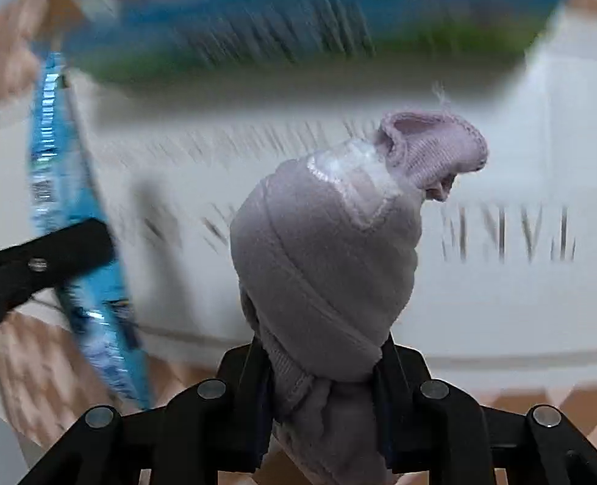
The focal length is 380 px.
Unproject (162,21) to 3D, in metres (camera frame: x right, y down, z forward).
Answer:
(-0.079, -0.123, 0.177)

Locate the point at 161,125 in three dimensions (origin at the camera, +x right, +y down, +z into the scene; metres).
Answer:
(-0.112, -0.093, 0.281)

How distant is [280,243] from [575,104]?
235mm

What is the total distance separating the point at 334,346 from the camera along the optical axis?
0.278ft

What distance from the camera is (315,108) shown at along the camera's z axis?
0.24 metres

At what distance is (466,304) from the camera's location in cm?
21.9

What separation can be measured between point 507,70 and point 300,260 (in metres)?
0.22

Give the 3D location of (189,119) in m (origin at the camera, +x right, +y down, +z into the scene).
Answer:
(-0.085, -0.094, 0.273)

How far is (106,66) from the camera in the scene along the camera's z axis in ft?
0.77

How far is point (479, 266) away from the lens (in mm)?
216

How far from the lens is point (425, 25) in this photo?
18.0 cm

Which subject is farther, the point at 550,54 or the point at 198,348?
the point at 198,348

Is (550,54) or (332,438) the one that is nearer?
(332,438)

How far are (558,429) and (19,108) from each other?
542 mm

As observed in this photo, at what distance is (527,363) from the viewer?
8.15 inches

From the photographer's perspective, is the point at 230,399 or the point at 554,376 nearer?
the point at 230,399

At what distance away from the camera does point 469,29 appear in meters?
0.18

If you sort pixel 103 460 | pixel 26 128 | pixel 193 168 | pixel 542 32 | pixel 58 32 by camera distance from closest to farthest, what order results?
pixel 103 460 → pixel 542 32 → pixel 58 32 → pixel 193 168 → pixel 26 128

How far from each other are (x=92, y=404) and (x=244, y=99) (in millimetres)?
331

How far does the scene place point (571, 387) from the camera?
19.6 centimetres

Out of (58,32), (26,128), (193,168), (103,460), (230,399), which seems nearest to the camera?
(103,460)

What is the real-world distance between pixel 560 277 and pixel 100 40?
0.33 meters

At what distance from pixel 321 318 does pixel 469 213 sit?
0.562 ft
